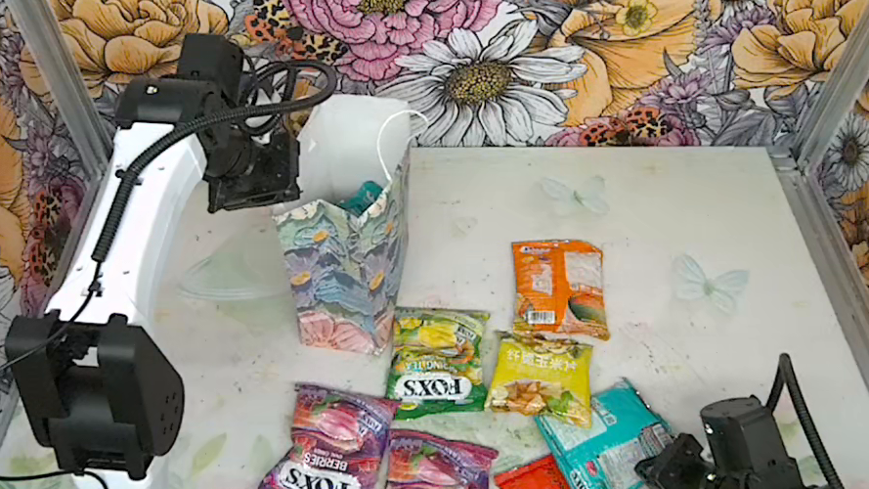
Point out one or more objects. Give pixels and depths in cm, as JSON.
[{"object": "teal pink candy packet", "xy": [354, 209], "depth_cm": 82.0}, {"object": "floral paper gift bag", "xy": [342, 240], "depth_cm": 84.8}, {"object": "green Fox's candy bag", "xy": [438, 355], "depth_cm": 95.8}, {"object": "orange snack packet", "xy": [559, 288], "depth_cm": 102.6}]
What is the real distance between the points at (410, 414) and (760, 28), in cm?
75.9
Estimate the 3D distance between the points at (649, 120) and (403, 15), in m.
0.457
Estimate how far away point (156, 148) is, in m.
0.582
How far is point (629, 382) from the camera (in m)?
0.962
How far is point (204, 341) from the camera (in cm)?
101.5
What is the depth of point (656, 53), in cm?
112.4
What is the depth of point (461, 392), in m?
0.937
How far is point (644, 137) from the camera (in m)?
1.272
